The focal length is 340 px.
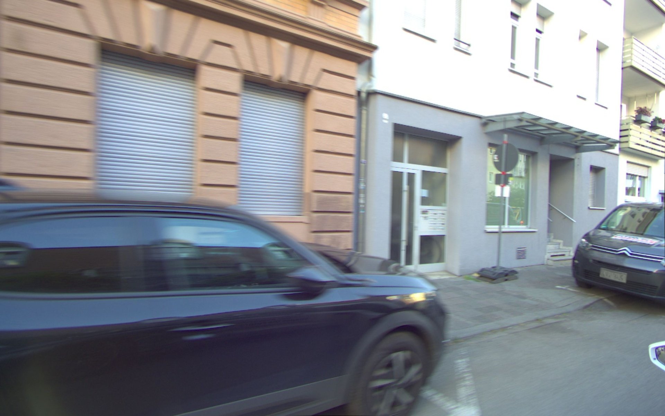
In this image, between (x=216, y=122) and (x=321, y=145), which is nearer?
(x=216, y=122)

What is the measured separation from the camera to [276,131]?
18.8 feet

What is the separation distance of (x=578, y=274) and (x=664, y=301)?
1.20 meters

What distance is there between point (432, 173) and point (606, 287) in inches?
164

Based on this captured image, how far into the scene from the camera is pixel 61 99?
4.03 meters

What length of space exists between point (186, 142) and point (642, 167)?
701 inches

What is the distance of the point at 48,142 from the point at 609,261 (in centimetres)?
852

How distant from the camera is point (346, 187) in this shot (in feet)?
20.2

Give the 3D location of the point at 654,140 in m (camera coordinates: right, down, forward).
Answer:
(12.88, -2.73, 13.75)

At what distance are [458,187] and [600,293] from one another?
321cm

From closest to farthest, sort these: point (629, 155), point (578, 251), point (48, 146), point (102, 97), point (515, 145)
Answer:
point (48, 146), point (102, 97), point (578, 251), point (515, 145), point (629, 155)

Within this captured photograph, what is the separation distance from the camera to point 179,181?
5.03m

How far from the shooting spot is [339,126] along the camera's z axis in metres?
6.06

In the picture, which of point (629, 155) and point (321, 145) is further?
point (629, 155)

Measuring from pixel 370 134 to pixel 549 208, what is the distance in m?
7.45

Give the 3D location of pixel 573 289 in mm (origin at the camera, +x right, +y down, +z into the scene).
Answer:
(4649, 1478, 6644)

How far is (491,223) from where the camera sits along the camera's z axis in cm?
846

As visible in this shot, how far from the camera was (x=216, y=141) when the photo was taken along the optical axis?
5005 mm

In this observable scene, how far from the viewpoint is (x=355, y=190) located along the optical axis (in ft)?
21.4

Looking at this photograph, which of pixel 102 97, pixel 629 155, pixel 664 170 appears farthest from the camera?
pixel 664 170

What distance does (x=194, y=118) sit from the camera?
5.02 meters

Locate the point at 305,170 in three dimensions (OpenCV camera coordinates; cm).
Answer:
(-52, -67, 594)

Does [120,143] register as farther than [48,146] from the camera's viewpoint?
Yes
